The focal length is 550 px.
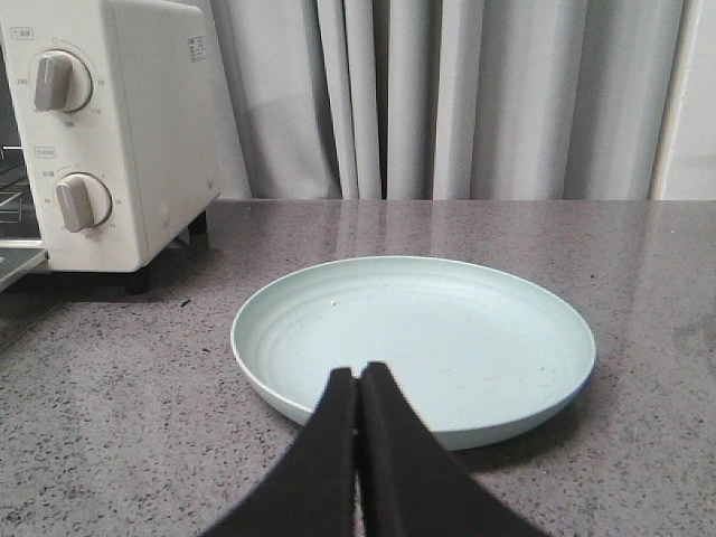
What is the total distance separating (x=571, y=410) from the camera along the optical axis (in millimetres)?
280

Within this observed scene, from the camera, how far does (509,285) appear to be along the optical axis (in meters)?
0.369

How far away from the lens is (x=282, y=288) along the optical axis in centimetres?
36.5

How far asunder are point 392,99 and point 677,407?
0.465 metres

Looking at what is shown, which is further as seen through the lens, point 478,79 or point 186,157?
point 478,79

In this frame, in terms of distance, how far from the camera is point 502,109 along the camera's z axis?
25.96 inches

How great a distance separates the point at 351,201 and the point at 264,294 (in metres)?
0.323

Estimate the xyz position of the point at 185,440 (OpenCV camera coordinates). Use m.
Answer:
(-0.083, 0.086, 0.260)

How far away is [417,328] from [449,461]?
10.88 inches

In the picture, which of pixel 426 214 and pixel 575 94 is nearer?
pixel 426 214

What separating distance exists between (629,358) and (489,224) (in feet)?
0.875

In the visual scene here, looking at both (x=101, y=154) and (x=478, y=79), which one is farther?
(x=478, y=79)

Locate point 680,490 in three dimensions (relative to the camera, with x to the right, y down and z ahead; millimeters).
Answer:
(133, 97, 230)

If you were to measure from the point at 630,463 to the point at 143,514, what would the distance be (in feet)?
0.681

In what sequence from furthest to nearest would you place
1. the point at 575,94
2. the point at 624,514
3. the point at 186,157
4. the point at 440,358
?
1. the point at 575,94
2. the point at 186,157
3. the point at 440,358
4. the point at 624,514

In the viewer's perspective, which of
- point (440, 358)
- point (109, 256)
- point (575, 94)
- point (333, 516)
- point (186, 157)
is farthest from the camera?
point (575, 94)

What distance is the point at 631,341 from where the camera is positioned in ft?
1.132

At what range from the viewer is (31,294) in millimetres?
410

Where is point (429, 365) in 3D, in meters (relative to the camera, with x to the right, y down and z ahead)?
(0.038, 0.062, 0.312)

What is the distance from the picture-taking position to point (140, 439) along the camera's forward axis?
0.260 m

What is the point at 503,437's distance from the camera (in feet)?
0.776

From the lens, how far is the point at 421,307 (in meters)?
0.379

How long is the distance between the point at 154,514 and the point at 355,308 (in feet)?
0.615
